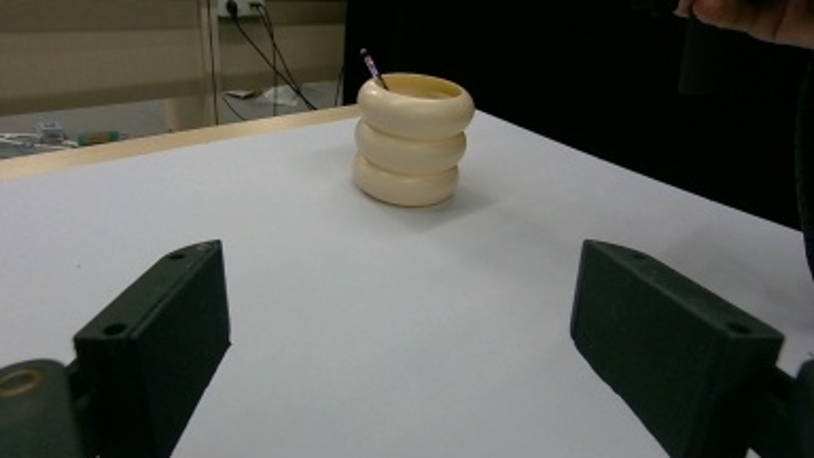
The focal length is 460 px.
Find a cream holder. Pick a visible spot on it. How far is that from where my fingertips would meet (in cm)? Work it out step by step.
Where the fingertips would meet: pixel (403, 264), depth ≈ 11.4 cm
Cream holder: pixel (416, 119), depth ≈ 37.0 cm
Ahead = object depth - fingertip depth = 37.0 - 11.4 = 25.6 cm
Right of the fingertips ≈ 3.2 cm
Down from the fingertips ≈ -9.9 cm
Total distance = √(ahead² + right² + down²) = √(25.6² + 3.2² + (-9.9)²) = 27.6 cm
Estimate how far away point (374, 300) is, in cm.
31.2
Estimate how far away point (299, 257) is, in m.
0.34
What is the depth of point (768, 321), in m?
0.33
